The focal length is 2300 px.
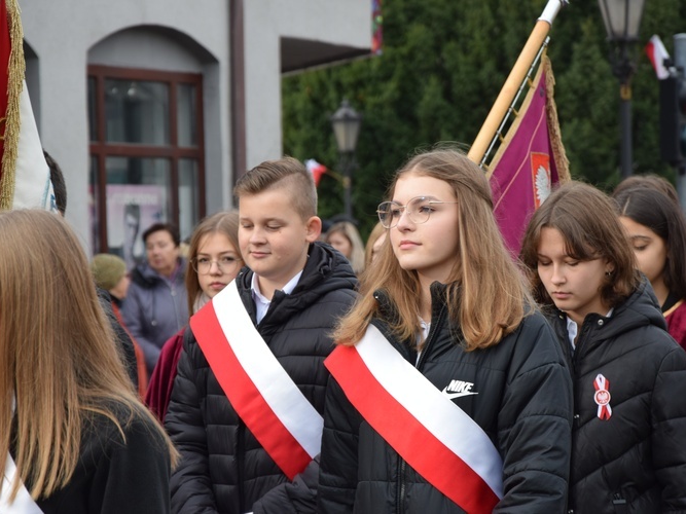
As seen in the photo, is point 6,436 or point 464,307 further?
point 464,307

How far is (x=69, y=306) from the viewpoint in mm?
4708

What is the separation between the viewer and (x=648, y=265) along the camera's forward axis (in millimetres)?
8965

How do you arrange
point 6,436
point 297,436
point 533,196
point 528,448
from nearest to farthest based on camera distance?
point 6,436
point 528,448
point 297,436
point 533,196

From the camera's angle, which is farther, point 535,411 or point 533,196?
point 533,196

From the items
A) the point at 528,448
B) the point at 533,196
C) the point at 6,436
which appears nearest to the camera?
the point at 6,436

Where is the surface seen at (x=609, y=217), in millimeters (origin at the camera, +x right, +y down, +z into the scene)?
(852, -127, 7365)

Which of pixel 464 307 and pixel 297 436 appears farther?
pixel 297 436

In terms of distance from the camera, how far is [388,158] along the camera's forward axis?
56.5 metres

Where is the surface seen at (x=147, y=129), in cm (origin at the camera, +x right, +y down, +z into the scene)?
(-173, -114, 2044)

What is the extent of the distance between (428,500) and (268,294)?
2.21 metres

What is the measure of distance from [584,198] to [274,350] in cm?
125

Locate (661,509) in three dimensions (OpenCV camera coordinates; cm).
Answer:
(94, 74, 679)

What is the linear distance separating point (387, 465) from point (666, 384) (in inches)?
41.2

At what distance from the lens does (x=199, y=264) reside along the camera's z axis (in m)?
10.1

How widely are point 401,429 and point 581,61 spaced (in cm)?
4229

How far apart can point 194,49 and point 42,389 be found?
52.6 ft

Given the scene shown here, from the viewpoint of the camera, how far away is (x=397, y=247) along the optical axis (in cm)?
655

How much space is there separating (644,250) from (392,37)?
4958cm

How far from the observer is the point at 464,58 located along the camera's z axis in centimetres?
5365

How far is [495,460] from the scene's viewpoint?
621cm

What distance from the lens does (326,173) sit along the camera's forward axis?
58185 millimetres

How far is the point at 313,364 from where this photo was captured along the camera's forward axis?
7.74 meters
